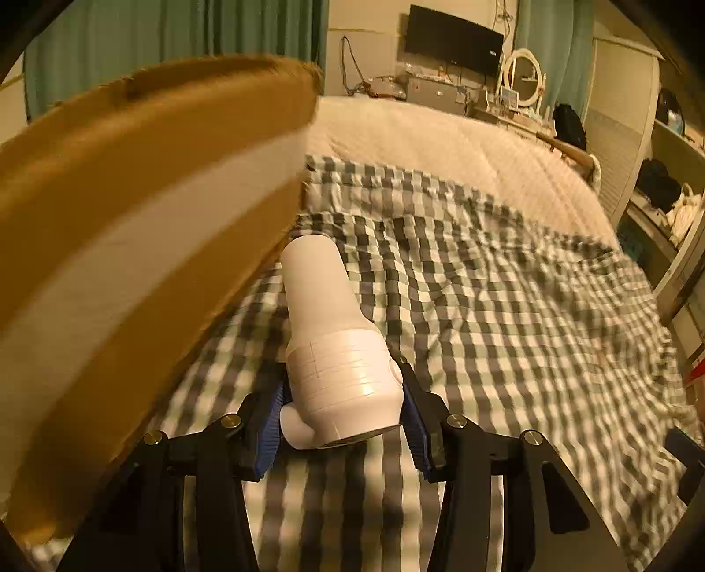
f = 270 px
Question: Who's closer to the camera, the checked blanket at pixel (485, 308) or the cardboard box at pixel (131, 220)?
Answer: The cardboard box

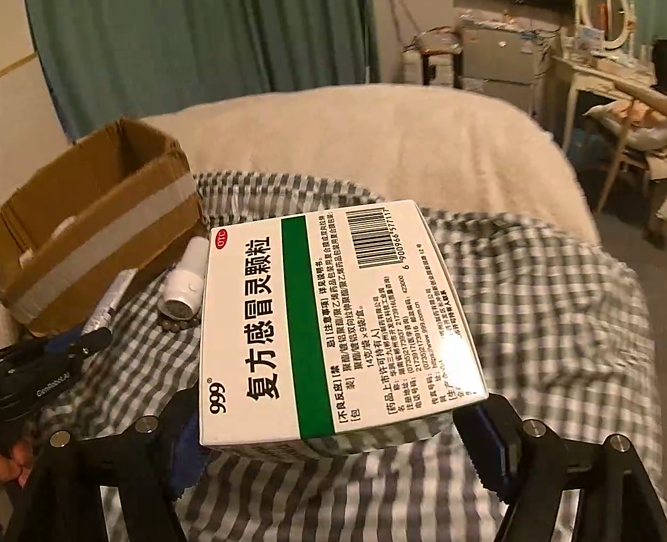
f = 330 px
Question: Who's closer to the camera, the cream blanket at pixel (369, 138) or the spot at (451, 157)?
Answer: The spot at (451, 157)

